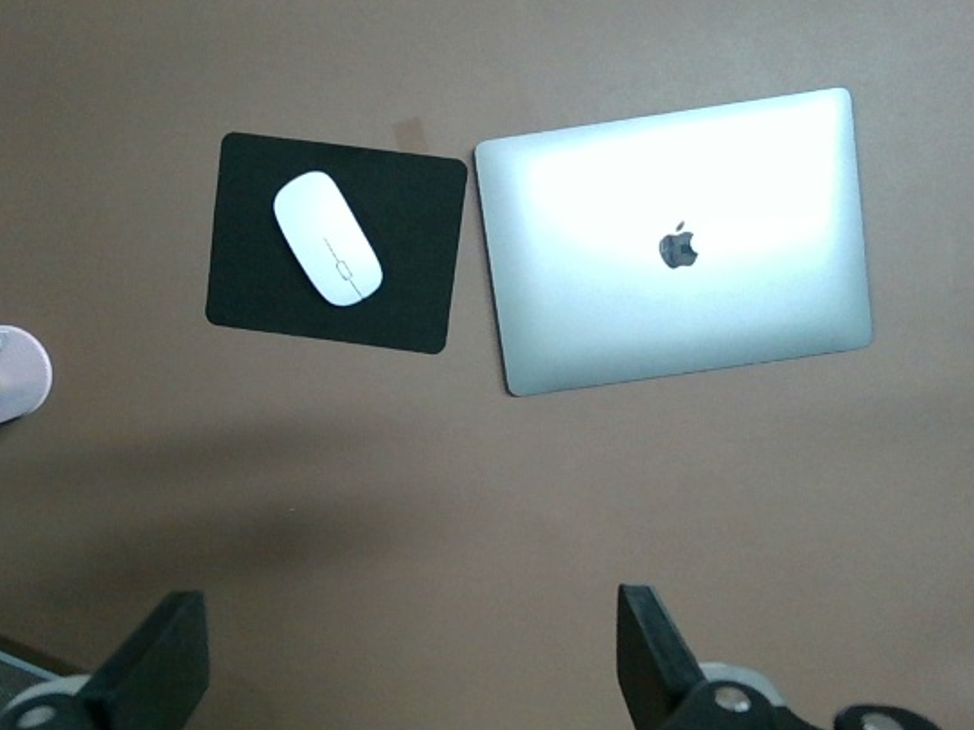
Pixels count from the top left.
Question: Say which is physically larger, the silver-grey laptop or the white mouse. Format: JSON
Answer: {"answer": "silver-grey laptop"}

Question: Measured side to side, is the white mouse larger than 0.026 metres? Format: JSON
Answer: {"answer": true}

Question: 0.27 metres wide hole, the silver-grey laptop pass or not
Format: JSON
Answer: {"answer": true}

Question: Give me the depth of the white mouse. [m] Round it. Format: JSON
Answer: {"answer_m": 0.56}

